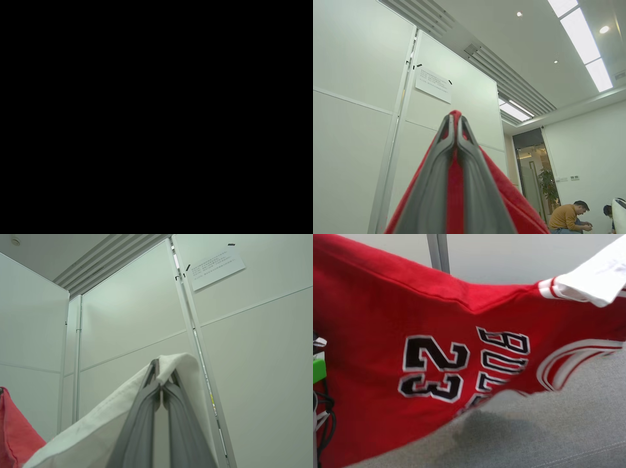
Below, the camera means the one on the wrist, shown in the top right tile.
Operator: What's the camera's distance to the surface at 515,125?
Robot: 3.87 metres.
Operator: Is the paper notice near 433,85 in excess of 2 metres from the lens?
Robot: Nope.
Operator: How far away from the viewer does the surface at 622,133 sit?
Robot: 3.01 metres.
